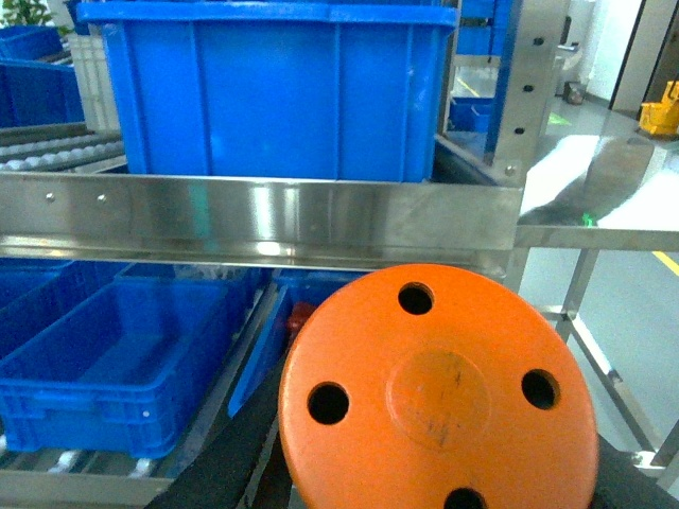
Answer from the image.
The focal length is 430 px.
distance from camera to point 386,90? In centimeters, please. About 39.5 cm.
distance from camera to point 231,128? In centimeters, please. About 41.8 cm.
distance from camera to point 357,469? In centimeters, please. About 6.3 cm.
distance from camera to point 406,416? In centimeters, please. About 6.4 cm.
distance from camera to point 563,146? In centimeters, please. About 108.0 cm.
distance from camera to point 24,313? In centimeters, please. About 102.8 cm.
